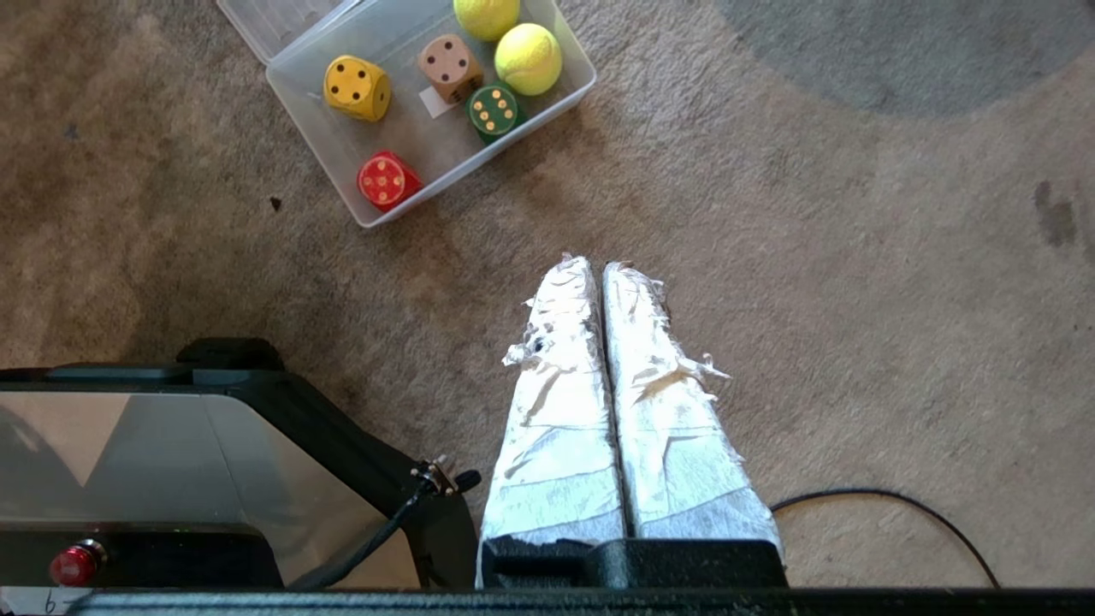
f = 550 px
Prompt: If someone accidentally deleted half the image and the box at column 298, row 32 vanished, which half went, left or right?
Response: left

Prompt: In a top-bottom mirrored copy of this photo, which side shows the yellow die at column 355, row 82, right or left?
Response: left

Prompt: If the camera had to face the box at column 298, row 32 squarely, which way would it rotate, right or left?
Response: left

